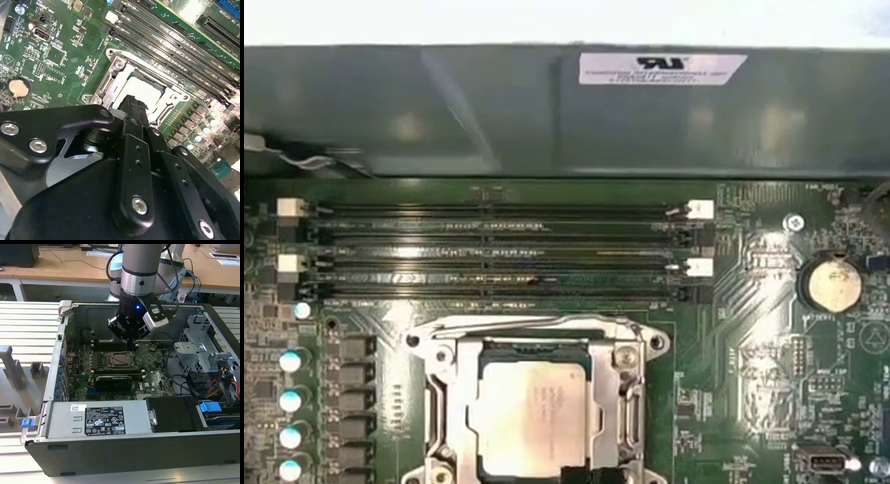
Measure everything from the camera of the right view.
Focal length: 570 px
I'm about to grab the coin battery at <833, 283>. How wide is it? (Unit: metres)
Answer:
about 0.024 metres
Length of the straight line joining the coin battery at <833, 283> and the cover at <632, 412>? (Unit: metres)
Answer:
about 0.090 metres
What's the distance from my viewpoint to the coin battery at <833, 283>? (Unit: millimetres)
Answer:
about 212 millimetres
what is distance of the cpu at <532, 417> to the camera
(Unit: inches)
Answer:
about 8.3 inches
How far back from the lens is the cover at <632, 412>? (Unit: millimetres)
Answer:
about 212 millimetres
